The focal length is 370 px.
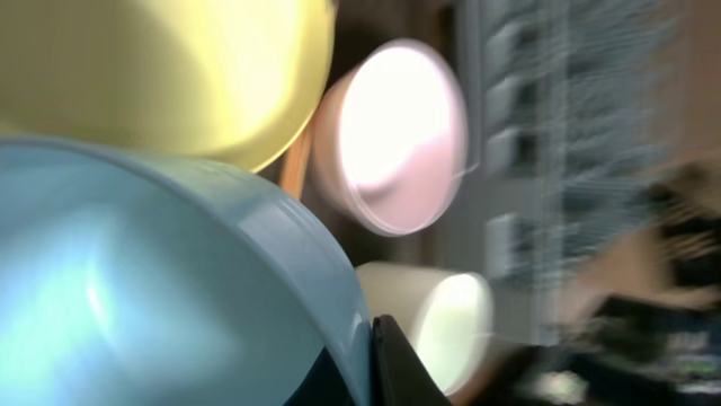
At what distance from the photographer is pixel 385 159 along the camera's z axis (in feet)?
0.948

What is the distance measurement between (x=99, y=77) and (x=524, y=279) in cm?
31.5

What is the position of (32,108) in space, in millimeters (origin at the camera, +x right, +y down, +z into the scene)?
(-136, -39, 148)

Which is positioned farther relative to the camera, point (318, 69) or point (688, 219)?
point (688, 219)

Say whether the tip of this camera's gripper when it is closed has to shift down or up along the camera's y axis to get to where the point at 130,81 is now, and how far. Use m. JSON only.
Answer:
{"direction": "up", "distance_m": 0.091}

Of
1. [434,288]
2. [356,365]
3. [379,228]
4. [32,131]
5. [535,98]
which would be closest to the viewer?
[356,365]

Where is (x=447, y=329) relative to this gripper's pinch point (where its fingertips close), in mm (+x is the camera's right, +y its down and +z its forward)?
(54, 45, 134)

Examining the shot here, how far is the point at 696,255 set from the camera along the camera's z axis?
0.251 m

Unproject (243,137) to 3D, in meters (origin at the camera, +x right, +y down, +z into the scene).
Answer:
(-0.068, -0.038, 0.208)

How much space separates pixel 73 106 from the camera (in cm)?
15.7

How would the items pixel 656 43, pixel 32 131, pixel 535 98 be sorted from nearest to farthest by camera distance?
pixel 32 131
pixel 535 98
pixel 656 43

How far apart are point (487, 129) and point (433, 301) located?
0.161 meters

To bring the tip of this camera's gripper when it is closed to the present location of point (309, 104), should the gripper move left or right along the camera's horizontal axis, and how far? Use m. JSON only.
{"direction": "left", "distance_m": 0.031}

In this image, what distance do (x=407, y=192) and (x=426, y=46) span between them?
0.434 feet

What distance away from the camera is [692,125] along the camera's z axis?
683mm

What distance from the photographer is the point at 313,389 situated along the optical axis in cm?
5.8

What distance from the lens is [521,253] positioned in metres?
0.306

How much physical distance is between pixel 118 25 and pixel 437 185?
0.696 feet

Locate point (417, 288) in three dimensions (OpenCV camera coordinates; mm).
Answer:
(33, 51, 223)

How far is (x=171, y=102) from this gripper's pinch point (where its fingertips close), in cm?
15.5

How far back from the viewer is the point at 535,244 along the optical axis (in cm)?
30.0

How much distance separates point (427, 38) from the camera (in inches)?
12.38

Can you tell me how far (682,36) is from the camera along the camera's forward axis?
2.198 ft

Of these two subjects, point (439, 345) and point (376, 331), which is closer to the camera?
point (376, 331)

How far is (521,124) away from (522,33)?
0.223 ft

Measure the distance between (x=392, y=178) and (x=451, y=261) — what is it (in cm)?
11.0

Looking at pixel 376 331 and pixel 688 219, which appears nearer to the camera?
pixel 376 331
